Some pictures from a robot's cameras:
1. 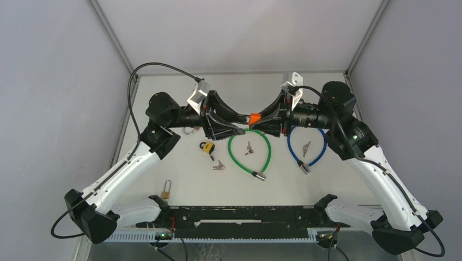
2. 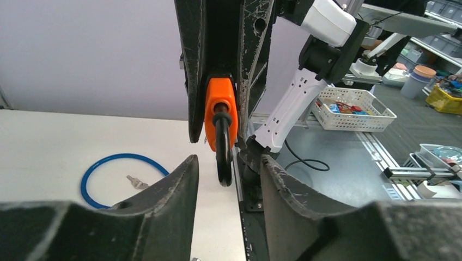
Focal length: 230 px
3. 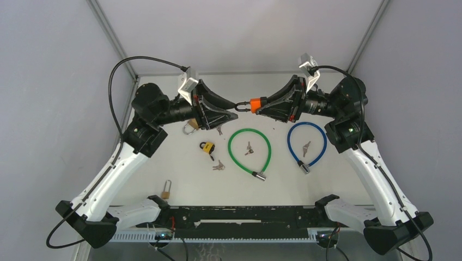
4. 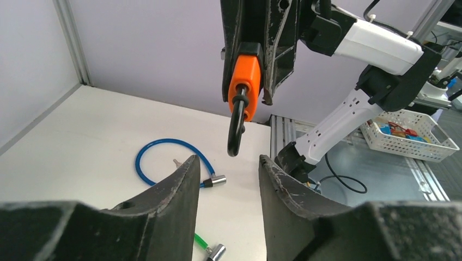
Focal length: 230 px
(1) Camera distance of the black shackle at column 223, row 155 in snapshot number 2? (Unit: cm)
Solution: Depth: 11.4 cm.
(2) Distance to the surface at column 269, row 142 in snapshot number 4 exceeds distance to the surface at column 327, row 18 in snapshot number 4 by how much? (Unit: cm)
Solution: 50.2 cm, approximately.
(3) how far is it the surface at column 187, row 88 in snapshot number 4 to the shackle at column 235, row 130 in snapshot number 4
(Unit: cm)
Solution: That's roughly 76.8 cm.
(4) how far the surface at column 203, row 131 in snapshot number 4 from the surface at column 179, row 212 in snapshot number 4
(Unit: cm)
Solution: Straight line: 70.2 cm.
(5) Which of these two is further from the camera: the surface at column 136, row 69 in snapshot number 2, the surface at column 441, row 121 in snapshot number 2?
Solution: It would be the surface at column 441, row 121 in snapshot number 2.
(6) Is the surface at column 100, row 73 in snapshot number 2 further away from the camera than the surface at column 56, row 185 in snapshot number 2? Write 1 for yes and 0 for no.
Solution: 1
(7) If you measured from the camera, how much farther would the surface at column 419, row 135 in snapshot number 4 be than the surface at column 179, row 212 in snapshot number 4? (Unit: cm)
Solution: Roughly 85.4 cm farther from the camera.
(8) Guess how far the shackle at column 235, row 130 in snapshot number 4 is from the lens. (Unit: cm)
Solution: The shackle at column 235, row 130 in snapshot number 4 sits about 13.9 cm away.
